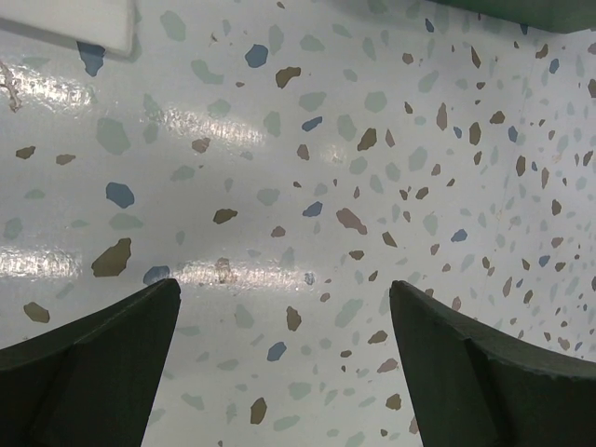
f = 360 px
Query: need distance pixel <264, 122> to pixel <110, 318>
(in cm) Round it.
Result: Straight line: 16 cm.
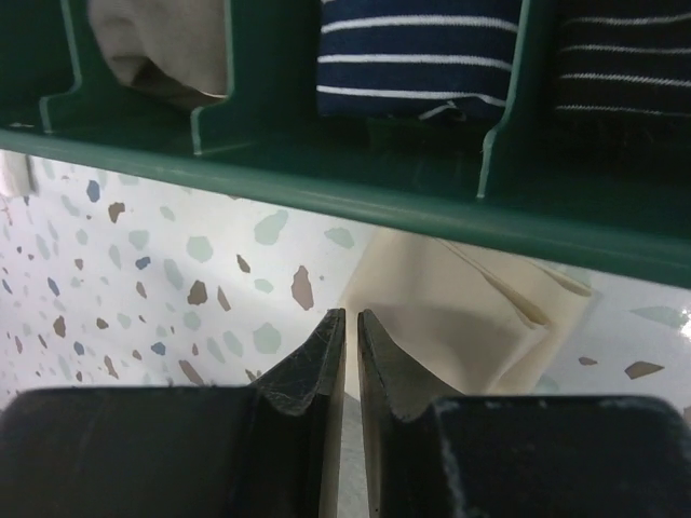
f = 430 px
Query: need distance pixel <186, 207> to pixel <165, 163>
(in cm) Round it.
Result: Straight line: 14 cm.
